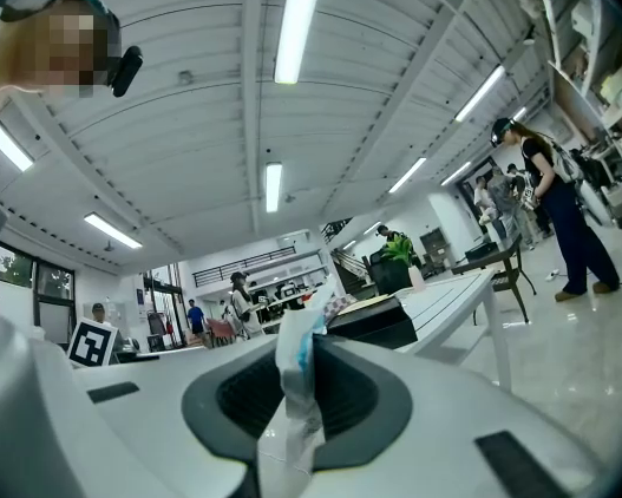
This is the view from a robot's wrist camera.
the point at (152,142) range from camera:
1.35 metres
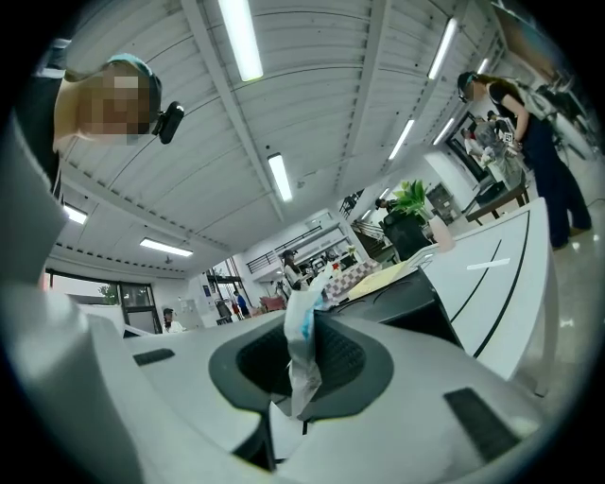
the point at (192,227) range from camera:
2.63 metres
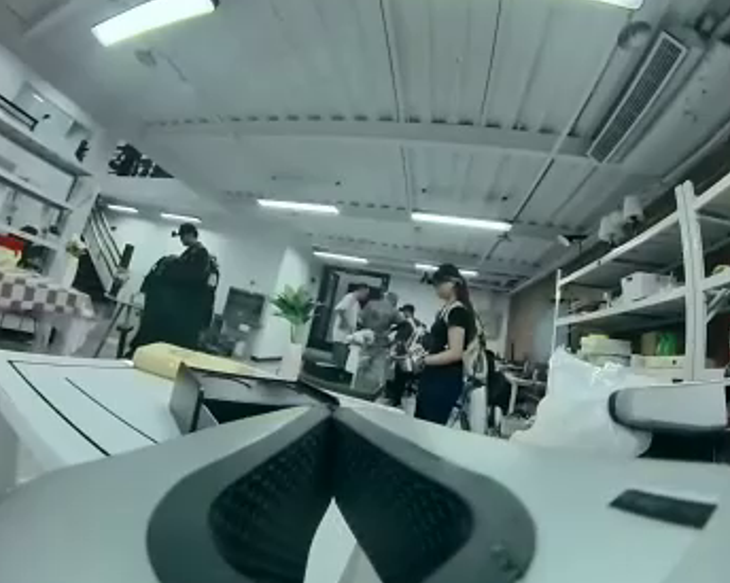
the point at (535,11) range from camera:
1.37 metres
